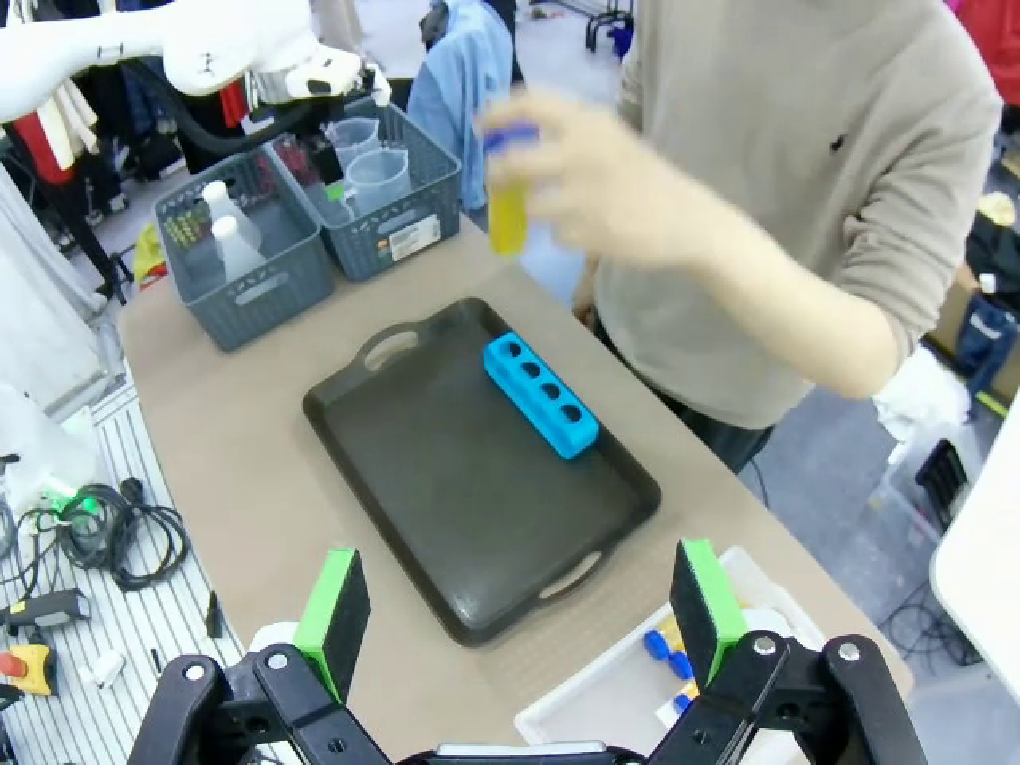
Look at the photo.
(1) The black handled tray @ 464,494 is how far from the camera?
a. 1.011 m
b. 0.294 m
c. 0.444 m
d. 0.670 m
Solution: d
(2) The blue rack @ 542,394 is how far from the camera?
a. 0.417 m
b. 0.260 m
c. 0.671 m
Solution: c
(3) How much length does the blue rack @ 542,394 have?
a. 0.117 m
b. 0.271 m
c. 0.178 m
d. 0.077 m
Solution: c
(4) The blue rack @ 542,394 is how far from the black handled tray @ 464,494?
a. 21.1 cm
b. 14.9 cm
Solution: b
